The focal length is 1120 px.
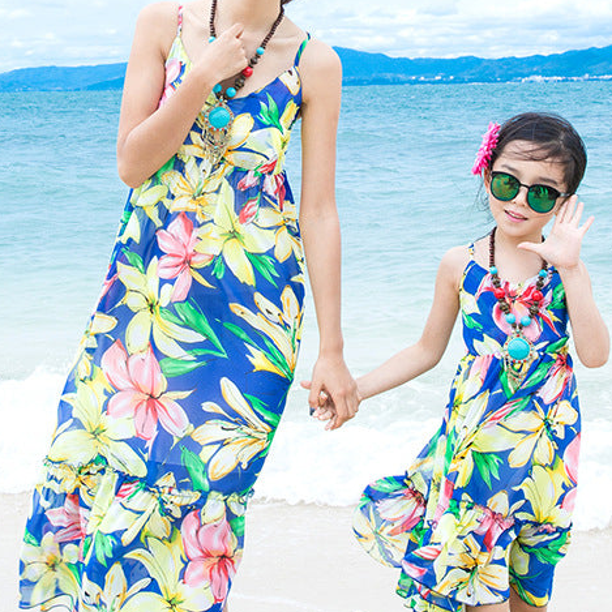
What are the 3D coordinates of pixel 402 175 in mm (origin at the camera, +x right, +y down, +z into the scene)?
(1537, -2078, 17798)

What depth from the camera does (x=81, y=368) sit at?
2771 millimetres

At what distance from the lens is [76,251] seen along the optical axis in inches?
481

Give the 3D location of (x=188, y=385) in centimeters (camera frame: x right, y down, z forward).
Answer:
(-28, 19, 267)

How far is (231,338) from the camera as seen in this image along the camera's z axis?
269 cm

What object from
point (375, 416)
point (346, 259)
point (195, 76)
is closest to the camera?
point (195, 76)

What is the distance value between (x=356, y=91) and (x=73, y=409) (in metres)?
56.4

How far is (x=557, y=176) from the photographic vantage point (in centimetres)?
278

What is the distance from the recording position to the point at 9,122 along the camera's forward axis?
35.2m

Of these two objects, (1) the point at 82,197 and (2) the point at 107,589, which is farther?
(1) the point at 82,197

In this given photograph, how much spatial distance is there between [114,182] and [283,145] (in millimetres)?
15260

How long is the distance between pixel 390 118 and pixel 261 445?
2938cm

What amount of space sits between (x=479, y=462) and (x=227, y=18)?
126cm

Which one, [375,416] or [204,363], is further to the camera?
[375,416]

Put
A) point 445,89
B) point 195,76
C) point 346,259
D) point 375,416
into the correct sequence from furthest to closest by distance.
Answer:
point 445,89
point 346,259
point 375,416
point 195,76

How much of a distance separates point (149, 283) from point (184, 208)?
0.67 ft

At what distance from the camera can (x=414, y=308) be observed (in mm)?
9260

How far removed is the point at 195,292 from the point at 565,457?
100 centimetres

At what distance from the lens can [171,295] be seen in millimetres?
2688

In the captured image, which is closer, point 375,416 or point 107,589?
point 107,589

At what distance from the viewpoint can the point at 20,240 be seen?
13.0m

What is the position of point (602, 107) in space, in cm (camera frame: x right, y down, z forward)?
(1001, -671, 3791)

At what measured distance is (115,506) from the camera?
2662mm
